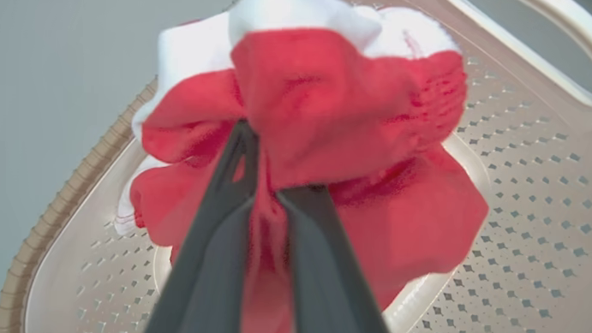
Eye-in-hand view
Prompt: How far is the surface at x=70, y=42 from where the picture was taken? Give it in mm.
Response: 319 millimeters

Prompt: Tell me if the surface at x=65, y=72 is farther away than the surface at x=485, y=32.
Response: yes

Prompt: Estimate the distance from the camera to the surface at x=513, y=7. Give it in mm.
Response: 330 millimeters

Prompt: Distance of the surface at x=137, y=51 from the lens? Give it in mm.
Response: 323 millimeters

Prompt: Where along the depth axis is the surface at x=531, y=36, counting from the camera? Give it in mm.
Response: 330 millimeters

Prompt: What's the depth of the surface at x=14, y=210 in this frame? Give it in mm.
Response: 317 millimeters

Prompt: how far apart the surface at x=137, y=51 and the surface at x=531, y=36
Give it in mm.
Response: 311 millimeters

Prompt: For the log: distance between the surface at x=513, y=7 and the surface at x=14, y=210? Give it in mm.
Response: 423 millimeters

